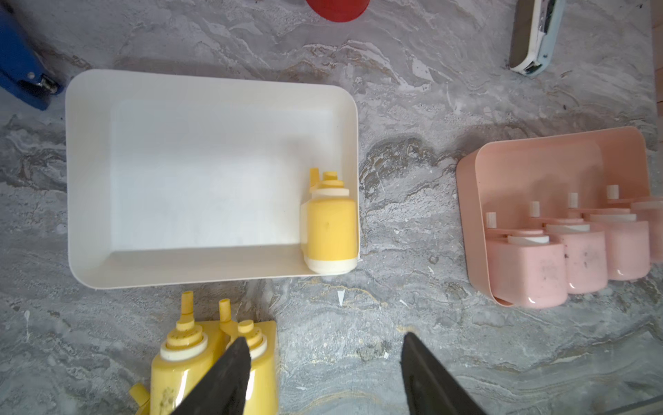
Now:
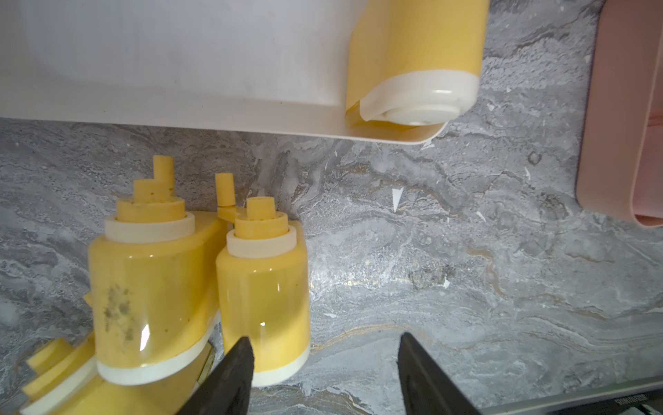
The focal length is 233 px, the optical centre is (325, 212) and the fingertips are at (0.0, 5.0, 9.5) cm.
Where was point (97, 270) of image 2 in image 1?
[155, 379]
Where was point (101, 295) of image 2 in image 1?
[159, 394]
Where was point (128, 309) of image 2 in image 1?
[173, 401]
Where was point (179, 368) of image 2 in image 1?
out of view
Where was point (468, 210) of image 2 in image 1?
[393, 299]
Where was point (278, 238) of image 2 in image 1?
[254, 349]
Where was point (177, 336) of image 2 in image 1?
out of view
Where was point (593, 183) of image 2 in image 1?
[474, 274]
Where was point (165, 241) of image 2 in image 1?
[192, 357]
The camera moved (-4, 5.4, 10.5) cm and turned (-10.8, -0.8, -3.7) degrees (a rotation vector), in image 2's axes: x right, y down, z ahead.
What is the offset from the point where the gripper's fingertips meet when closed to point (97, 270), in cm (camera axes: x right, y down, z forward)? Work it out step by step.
In image 1: (155, 379)
Lens distortion: small
Without the rotation = (155, 379) rotated by (10.8, 0.8, 3.7) degrees = (169, 309)
Shift in x = 169 − 97 = 72 px
Pixels from centre = 169 − 325 = -156 px
Depth = (focal length × move right − pixels from centre × move ahead) ÷ shift = (233 × (-4) − (-156) × 10.5) ÷ 72 = (-932 − (-1638)) ÷ 72 = 706 ÷ 72 = 9.8 cm
Right of the camera ≈ -9.7 cm
Down from the camera ≈ 2.3 cm
Offset = (right, down, depth) − fingertips = (-9.7, 2.3, 9.8) − (0.0, 5.0, 9.5) = (-9.7, -2.7, 0.3) cm
If I closed now, would that point be between the fingertips? no
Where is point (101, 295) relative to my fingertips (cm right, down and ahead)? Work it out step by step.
In image 1: (159, 394)
Lens distortion: small
Without the rotation = (159, 394) rotated by (10.8, 0.8, 3.7) degrees = (173, 321)
Shift in x = 173 − 101 = 72 px
Pixels from centre = 173 − 325 = -152 px
Depth = (focal length × move right − pixels from centre × move ahead) ÷ shift = (233 × (-4) − (-152) × 10.5) ÷ 72 = (-932 − (-1596)) ÷ 72 = 664 ÷ 72 = 9.2 cm
Right of the camera ≈ -8.9 cm
Down from the camera ≈ 3.1 cm
Offset = (right, down, depth) − fingertips = (-8.9, 3.1, 9.2) − (0.0, 5.0, 9.5) = (-8.9, -1.9, -0.3) cm
If I closed now, would that point be between the fingertips? no
